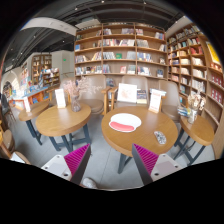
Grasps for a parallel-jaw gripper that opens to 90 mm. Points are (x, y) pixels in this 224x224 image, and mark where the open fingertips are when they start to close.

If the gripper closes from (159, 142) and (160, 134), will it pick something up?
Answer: No

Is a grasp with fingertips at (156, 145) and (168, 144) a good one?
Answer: No

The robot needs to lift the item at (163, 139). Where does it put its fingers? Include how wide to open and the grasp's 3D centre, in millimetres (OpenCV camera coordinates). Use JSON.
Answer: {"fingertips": [[155, 141], [167, 141]], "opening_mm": 86, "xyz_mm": [297, 180, 444]}

